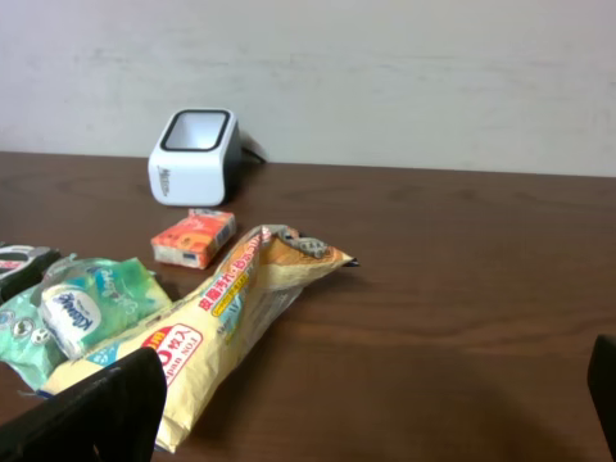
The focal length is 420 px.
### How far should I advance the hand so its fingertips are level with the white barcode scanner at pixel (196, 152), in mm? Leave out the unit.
398

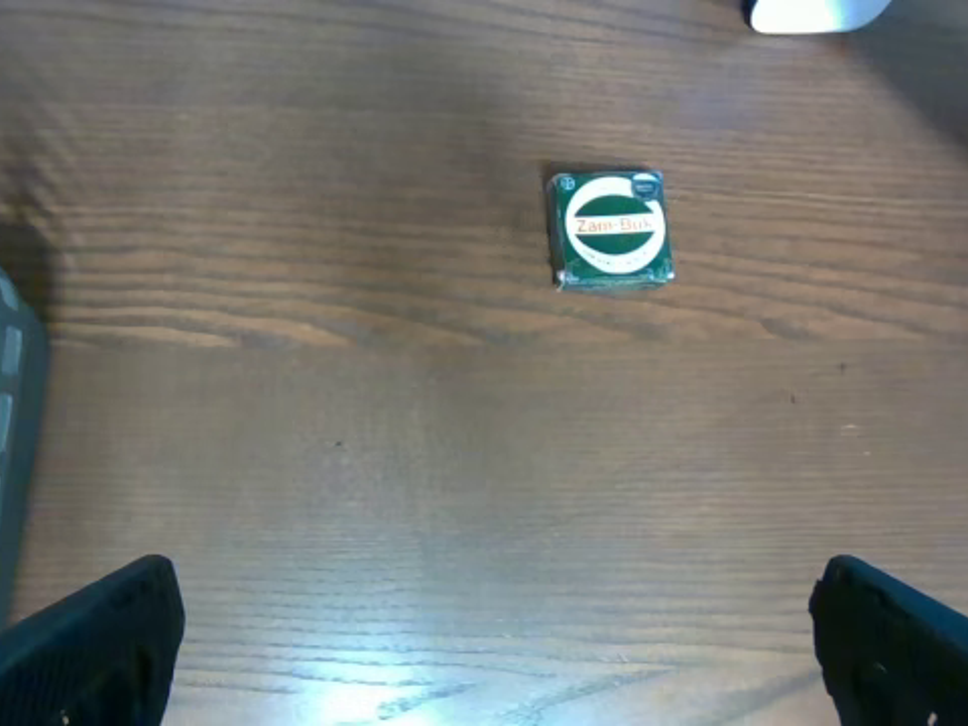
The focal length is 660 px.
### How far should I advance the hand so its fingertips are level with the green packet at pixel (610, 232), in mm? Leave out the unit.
287

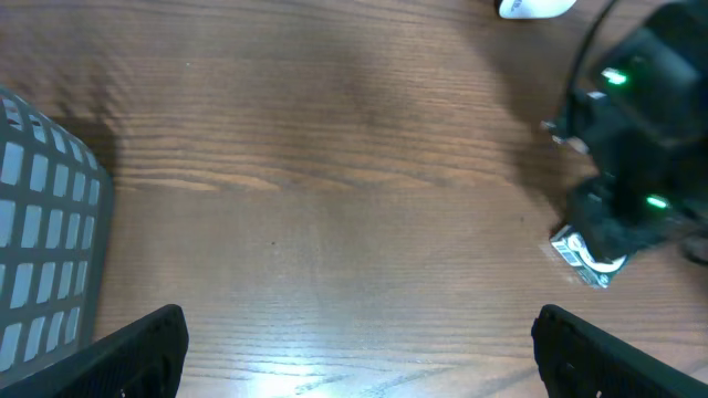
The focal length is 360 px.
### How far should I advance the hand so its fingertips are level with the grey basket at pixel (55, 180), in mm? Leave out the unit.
158

